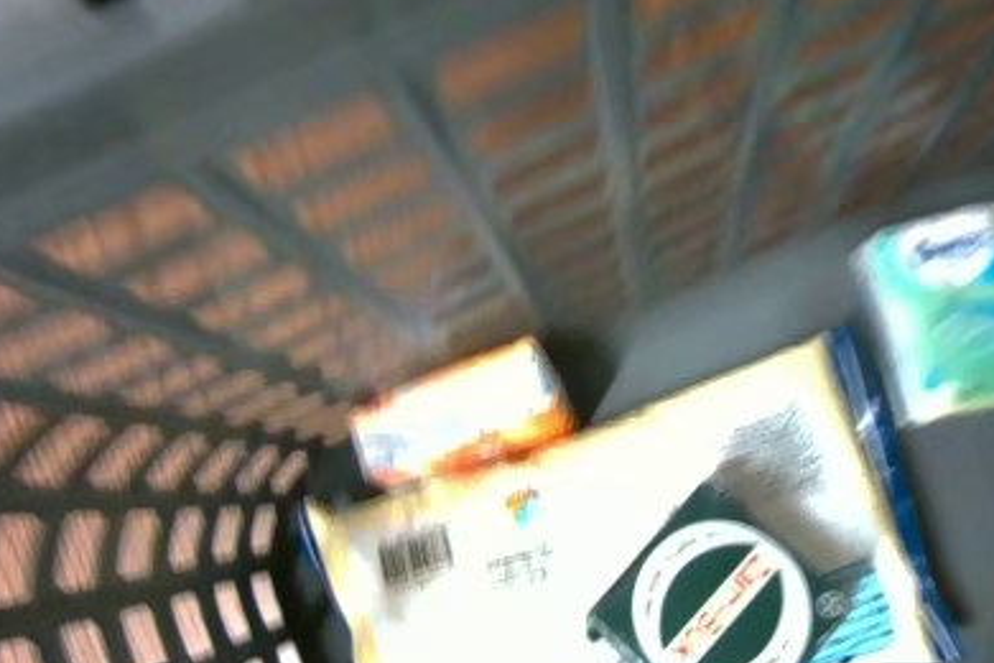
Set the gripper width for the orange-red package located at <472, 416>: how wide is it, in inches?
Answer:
1.4 in.
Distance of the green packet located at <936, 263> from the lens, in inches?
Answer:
12.1 in.
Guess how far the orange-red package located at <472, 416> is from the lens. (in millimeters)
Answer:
284 mm.
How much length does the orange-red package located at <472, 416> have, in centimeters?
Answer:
7.4 cm.
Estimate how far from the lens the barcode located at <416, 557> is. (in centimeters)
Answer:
29.1 cm.
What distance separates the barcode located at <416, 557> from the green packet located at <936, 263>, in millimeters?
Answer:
219 mm.
